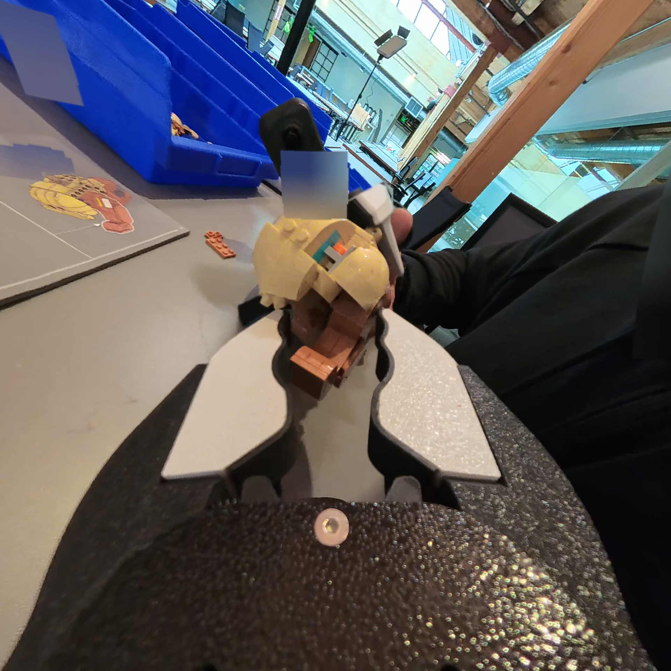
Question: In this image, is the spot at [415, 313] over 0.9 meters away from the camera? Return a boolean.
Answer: False

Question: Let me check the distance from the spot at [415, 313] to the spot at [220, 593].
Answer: Around 38.6 centimeters.

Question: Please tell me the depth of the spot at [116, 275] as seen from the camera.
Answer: I'd estimate 18.6 centimeters.

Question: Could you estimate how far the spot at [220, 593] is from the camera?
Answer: 4.2 centimeters, roughly.

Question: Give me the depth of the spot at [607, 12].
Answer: Somewhere near 110.7 centimeters.

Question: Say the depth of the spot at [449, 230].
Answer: Estimated at 452.0 centimeters.

